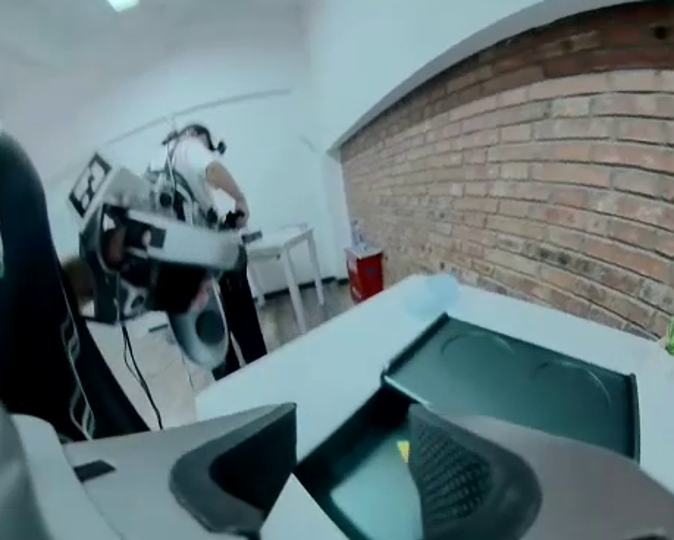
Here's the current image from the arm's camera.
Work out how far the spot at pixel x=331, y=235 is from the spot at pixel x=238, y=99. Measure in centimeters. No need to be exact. 160
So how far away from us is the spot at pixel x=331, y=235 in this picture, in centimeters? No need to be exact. 227
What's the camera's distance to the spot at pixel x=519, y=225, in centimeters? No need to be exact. 56
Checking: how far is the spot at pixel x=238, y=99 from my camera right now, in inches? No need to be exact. 68
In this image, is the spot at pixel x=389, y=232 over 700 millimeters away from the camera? yes
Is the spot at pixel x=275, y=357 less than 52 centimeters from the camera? yes
